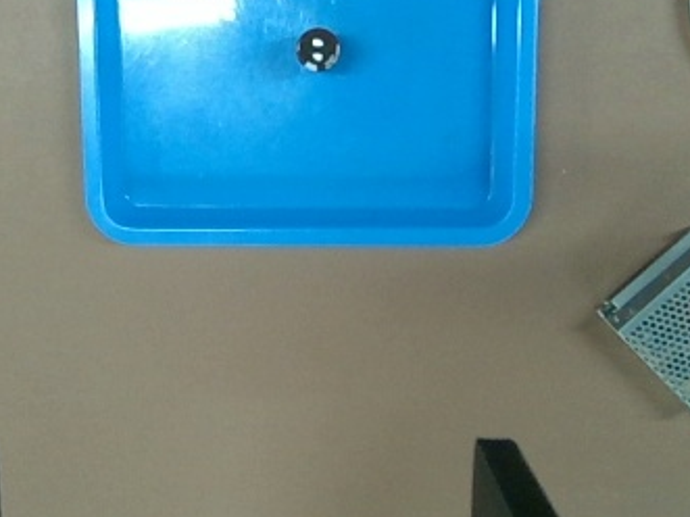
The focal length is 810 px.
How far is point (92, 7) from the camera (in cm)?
59.7
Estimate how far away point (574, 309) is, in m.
0.64
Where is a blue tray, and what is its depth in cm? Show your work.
Pixel: (222, 142)
Endpoints: (82, 61), (534, 61)
Size in pixels = 534 - 82 = 452 px
Real size ~ 33.3 cm
Distance = focal length * real size / size in pixels = 810 * 33.3 / 452 = 59.7 cm
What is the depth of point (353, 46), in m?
0.61
